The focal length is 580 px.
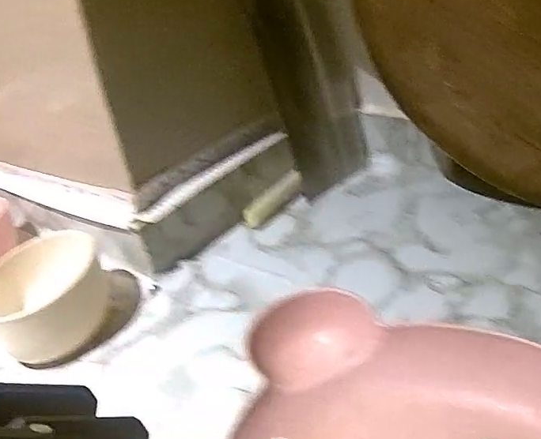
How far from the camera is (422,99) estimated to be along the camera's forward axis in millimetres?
455

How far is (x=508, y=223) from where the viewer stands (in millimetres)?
454

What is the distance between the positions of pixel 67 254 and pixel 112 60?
16.5 centimetres

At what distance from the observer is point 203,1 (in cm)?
46.8

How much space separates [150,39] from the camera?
0.44m

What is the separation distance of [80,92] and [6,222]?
7.86 inches

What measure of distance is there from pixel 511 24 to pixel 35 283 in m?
0.43

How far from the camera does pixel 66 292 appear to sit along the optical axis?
0.40m

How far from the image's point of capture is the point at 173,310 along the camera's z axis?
447 mm

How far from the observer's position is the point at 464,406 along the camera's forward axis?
26.9 cm

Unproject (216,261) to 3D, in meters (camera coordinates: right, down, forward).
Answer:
(-0.045, 0.034, 0.493)

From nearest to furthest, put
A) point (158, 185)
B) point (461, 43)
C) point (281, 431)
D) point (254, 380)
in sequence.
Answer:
point (281, 431) → point (254, 380) → point (461, 43) → point (158, 185)

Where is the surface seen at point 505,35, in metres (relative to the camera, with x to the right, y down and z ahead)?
(0.164, -0.141, 0.394)

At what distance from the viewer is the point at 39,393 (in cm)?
20.3

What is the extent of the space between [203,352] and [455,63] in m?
0.28

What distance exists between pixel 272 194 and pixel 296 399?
276 mm

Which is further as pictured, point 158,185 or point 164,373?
point 158,185

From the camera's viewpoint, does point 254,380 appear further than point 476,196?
No

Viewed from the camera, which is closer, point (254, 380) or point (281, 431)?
point (281, 431)

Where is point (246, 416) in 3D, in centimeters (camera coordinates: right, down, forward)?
(-1.3, 9.4, 27.3)

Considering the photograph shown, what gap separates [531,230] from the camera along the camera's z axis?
1.439ft

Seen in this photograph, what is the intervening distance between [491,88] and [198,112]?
0.783 ft

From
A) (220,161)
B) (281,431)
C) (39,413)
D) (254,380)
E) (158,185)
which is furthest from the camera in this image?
(220,161)
